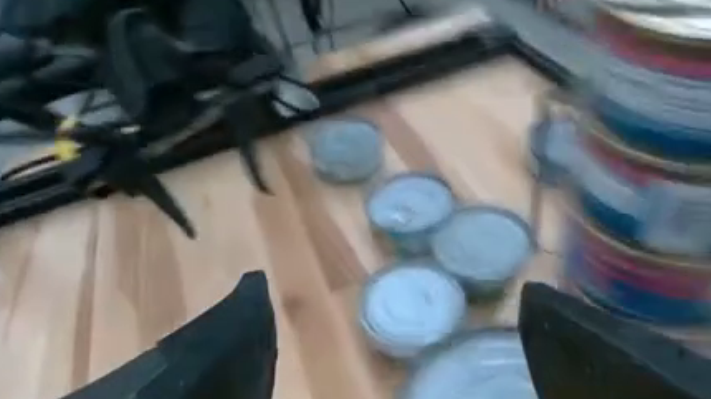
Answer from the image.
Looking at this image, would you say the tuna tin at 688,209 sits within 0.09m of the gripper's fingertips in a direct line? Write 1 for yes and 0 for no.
0

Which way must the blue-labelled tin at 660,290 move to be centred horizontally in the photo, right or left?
left

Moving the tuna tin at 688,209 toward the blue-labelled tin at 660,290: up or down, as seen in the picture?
down

